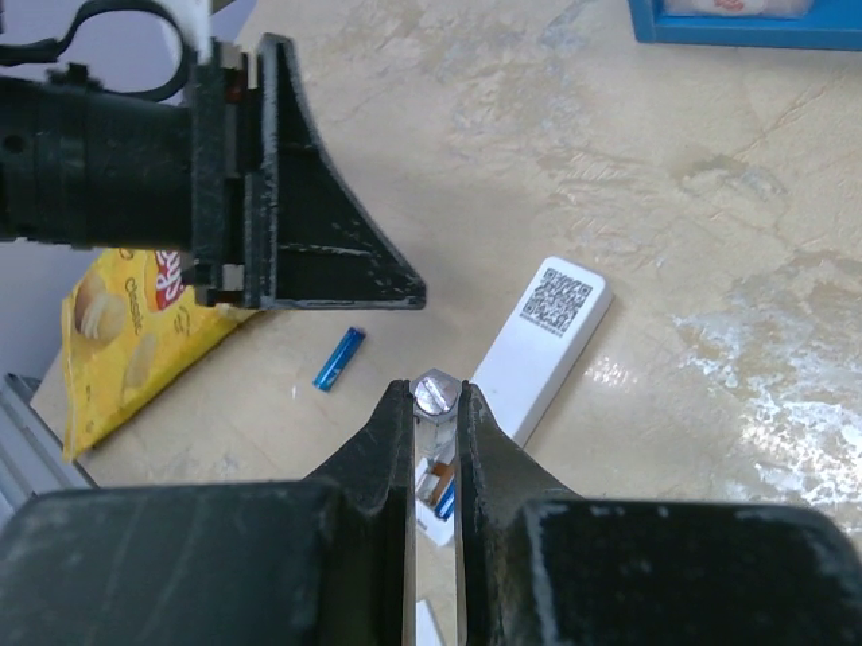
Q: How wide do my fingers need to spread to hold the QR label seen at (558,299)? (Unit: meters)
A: I'd put it at 0.024 m.
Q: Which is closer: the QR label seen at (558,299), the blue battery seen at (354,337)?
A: The QR label is closest.
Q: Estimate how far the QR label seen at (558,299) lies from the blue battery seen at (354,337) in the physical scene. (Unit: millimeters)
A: Straight line: 129 mm.
